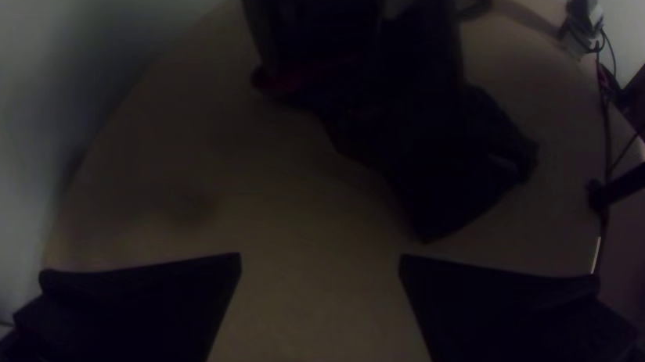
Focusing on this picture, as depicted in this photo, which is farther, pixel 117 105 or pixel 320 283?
pixel 117 105

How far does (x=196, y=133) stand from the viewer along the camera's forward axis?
325 mm

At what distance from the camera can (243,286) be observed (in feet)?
0.82

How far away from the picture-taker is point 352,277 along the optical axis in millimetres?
240

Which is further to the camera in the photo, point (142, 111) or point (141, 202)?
point (142, 111)

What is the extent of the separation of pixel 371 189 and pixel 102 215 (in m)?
0.38

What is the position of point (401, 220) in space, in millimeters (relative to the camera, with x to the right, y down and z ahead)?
(77, 38, 253)

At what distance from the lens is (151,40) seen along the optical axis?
44.7cm

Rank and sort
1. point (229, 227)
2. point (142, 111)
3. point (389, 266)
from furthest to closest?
point (142, 111) > point (229, 227) > point (389, 266)

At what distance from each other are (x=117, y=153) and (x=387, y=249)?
0.41m

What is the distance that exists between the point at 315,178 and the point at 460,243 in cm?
16.2

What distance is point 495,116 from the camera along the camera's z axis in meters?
0.26

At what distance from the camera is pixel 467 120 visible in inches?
10.28

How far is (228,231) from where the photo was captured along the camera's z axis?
0.891ft

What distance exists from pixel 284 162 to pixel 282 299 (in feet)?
0.47

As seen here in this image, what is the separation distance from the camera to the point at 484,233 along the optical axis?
0.775ft

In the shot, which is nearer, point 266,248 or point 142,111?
point 266,248

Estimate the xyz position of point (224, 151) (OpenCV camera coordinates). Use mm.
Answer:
(-117, -36, 308)

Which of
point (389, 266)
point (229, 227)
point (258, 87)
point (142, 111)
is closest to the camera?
point (389, 266)

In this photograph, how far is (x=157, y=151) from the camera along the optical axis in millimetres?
325

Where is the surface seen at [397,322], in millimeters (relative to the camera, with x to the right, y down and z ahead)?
(70, 130, 219)

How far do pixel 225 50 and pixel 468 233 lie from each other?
425mm

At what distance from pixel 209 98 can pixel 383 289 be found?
1.073 feet
